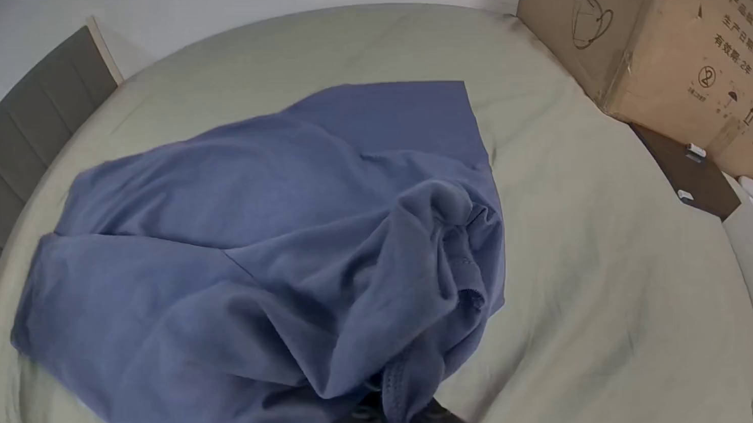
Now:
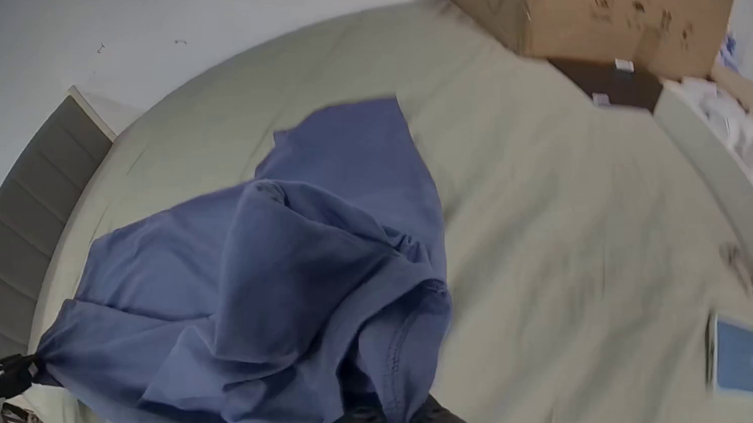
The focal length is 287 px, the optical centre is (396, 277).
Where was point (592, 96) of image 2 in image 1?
[675, 188]
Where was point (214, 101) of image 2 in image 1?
[228, 64]
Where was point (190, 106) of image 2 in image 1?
[201, 63]
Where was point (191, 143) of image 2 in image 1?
[185, 111]
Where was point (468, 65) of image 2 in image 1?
[550, 104]
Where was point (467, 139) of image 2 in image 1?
[553, 218]
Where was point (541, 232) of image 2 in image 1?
[621, 385]
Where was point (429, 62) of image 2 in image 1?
[503, 84]
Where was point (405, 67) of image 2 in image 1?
[474, 82]
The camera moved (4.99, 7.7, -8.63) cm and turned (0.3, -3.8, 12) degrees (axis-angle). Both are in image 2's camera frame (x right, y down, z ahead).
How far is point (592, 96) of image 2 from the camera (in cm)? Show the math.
Match in image 1: (675, 188)
Lens distortion: too large to triangulate
Depth by eye ~ 29.9 cm
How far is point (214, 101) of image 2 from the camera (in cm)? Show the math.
Match in image 1: (228, 64)
Lens distortion: too large to triangulate
Depth by eye ~ 49.5 cm
